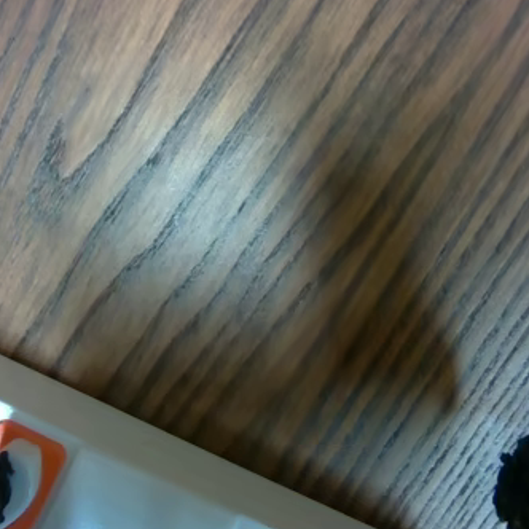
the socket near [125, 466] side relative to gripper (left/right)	left
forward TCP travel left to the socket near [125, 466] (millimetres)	6
